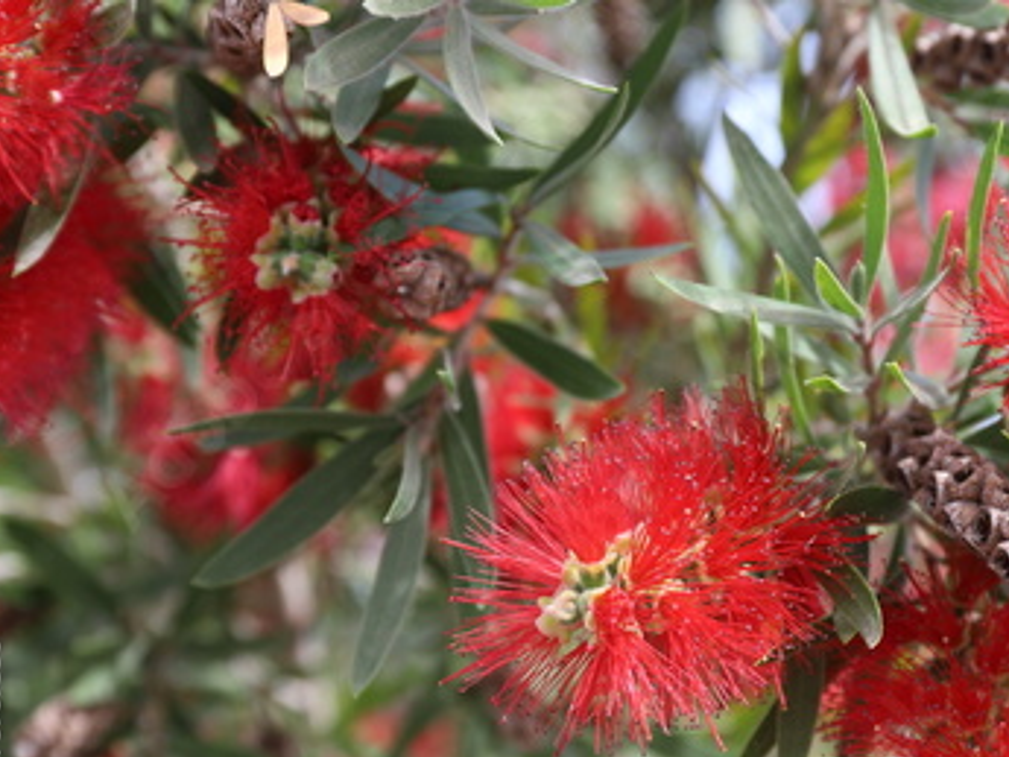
The green leaf seen at column 393, row 580 and the brown seed pod seen at column 1001, row 527: which one is nearer to the camera? The brown seed pod
The red bottlebrush flower seen at column 650, row 574 — how wide is it in reality? 60 mm
Work out how far the red bottlebrush flower seen at column 650, row 574 is from the camera's viewpoint. 325 mm
How long is the green leaf seen at column 393, row 580? 45 mm
